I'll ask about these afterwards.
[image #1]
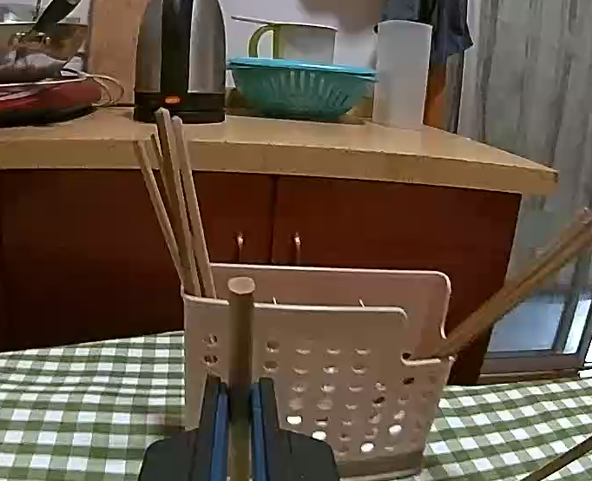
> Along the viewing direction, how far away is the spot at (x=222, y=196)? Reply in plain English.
Seen from the camera, the spot at (x=222, y=196) lies at a depth of 26 in.
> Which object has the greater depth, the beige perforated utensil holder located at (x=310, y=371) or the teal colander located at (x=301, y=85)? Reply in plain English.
Comparing how far the beige perforated utensil holder located at (x=310, y=371) and the teal colander located at (x=301, y=85) are from the camera, the farther is the teal colander.
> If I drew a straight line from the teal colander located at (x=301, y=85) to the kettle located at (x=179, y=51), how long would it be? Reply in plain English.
Taking depth into account, the teal colander located at (x=301, y=85) and the kettle located at (x=179, y=51) are 10 in apart.
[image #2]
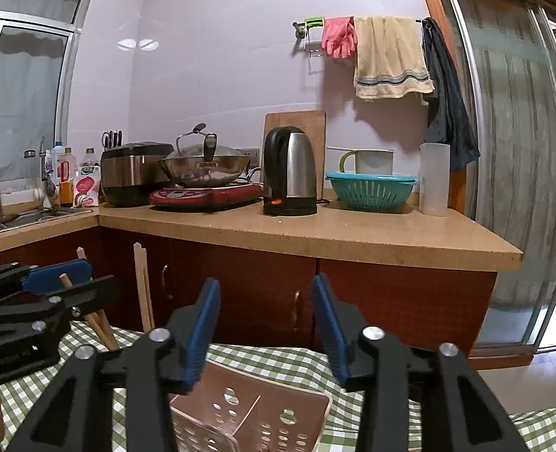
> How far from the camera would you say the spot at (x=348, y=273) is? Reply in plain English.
Measured from the camera, the spot at (x=348, y=273) is 19 in away.
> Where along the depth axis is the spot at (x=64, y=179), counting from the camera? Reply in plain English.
In camera coordinates, the spot at (x=64, y=179) has a depth of 35 in.
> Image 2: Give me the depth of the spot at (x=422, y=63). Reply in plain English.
Relative to the camera, the spot at (x=422, y=63) sits at a depth of 27 in.
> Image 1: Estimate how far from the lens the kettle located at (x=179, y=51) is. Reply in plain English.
The camera is separated from the kettle located at (x=179, y=51) by 29 in.
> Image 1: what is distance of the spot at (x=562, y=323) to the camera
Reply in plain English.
The distance from the camera to the spot at (x=562, y=323) comes out to 67 in.
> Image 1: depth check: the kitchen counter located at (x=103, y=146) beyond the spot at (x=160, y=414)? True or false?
True.
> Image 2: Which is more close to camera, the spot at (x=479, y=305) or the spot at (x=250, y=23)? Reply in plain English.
Between the spot at (x=479, y=305) and the spot at (x=250, y=23), the one more in the foreground is the spot at (x=479, y=305).
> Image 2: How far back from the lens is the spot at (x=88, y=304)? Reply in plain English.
Along the camera's viewing axis, the spot at (x=88, y=304) is 5 in out.
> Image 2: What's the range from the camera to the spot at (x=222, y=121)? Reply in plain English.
Relative to the camera, the spot at (x=222, y=121) sits at a depth of 44 in.
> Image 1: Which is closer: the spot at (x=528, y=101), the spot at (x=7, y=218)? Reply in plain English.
From the camera's viewpoint, the closer of the spot at (x=528, y=101) and the spot at (x=7, y=218) is the spot at (x=7, y=218).
